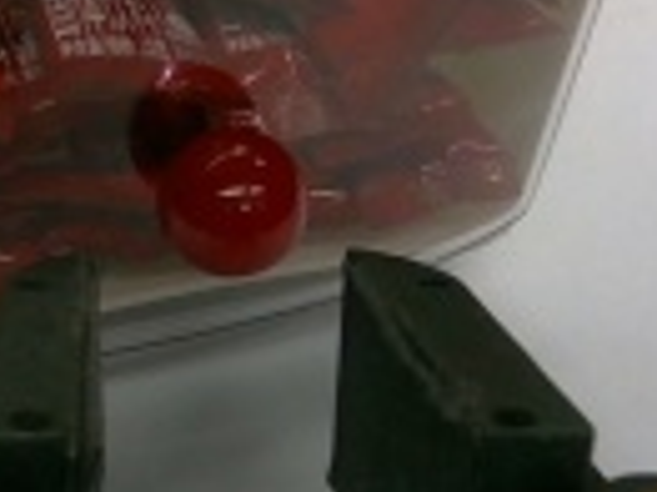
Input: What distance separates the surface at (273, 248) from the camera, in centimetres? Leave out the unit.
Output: 12.3
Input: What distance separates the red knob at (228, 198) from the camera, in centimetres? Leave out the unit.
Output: 12.0
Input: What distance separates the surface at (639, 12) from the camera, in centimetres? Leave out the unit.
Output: 28.2
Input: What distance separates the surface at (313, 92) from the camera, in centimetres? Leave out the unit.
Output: 14.6
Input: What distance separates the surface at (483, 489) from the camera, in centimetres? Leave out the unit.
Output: 7.6
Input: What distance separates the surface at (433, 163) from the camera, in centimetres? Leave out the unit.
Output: 16.3
